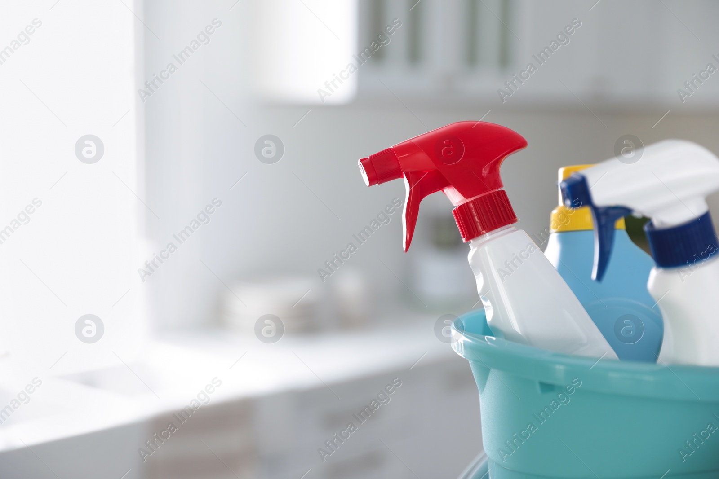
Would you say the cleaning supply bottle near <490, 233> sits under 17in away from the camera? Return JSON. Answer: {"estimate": false}
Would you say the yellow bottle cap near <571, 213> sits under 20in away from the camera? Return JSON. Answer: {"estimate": false}
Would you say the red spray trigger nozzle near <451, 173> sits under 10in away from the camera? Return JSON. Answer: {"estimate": false}
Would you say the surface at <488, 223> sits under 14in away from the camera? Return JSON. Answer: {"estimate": false}
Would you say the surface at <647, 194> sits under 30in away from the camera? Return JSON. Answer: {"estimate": true}
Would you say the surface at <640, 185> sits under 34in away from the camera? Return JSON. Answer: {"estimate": true}
